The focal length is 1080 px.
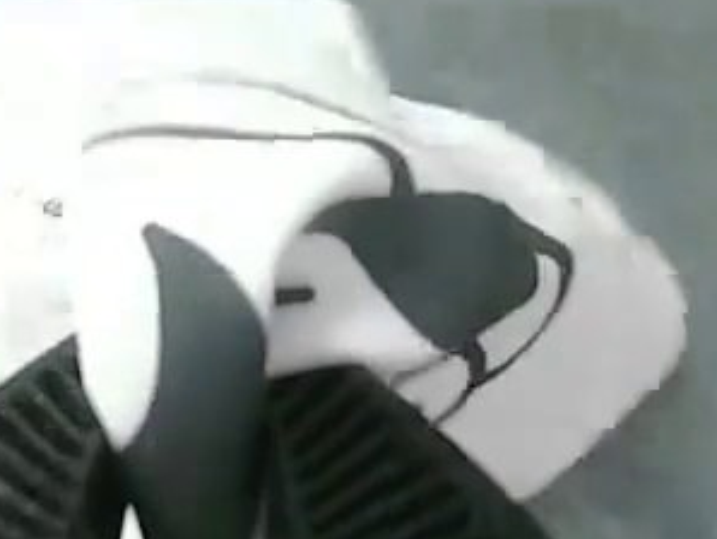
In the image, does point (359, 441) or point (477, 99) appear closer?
point (359, 441)

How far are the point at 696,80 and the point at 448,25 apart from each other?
5.7 cm

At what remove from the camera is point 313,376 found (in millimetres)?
122

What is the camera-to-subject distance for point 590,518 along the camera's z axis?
0.243 m

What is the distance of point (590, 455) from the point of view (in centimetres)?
24.3

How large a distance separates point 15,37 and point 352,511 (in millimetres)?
190

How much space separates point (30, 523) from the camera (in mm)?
96

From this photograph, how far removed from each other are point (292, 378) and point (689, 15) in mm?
164

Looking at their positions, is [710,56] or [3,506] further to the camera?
[710,56]

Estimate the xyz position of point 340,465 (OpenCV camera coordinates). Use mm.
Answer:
(-2, 19, 105)

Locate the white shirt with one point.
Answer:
(227, 116)

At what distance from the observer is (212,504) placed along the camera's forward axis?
115 millimetres

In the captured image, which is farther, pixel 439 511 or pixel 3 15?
pixel 3 15

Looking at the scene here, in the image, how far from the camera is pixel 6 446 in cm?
10.6

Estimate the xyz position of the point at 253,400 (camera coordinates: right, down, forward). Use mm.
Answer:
(-11, 14, 115)

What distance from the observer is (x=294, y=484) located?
10.3 cm

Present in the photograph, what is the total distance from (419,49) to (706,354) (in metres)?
0.093

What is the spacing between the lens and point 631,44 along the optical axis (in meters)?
0.248
